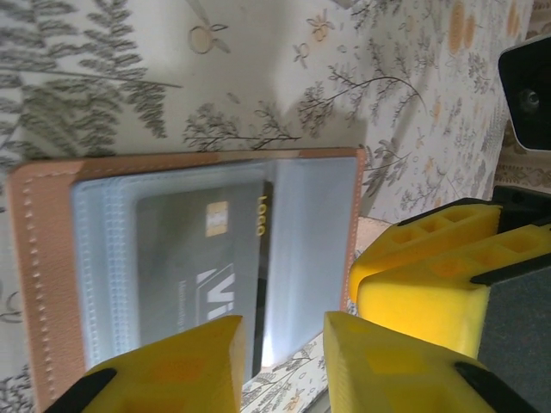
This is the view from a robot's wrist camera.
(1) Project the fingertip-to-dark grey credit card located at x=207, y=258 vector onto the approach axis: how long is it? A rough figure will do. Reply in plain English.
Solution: 2 cm from the fingertips.
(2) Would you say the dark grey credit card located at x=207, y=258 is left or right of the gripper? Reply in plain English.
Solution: Pretty sure it's left.
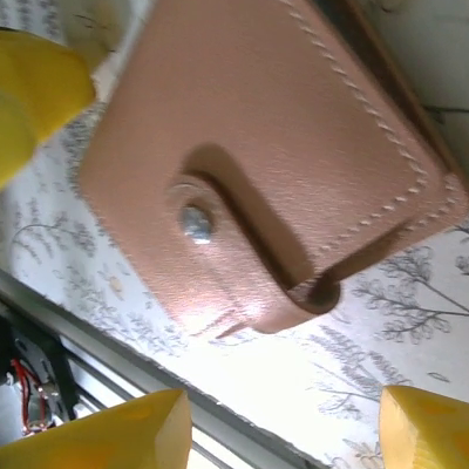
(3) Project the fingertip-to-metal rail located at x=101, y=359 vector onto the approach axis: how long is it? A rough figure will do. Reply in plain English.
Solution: 14 cm from the fingertips.
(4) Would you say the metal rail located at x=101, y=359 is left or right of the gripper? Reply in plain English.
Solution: Pretty sure it's left.
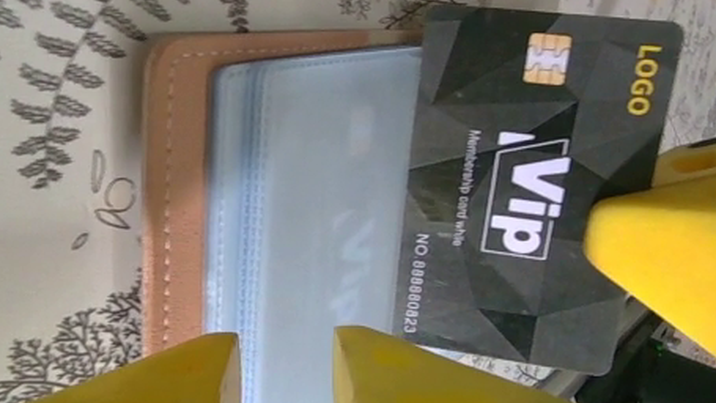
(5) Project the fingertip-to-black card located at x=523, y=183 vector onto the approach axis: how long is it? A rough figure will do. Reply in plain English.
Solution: 5 cm from the fingertips.
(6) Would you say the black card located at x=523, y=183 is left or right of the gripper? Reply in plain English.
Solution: Pretty sure it's right.
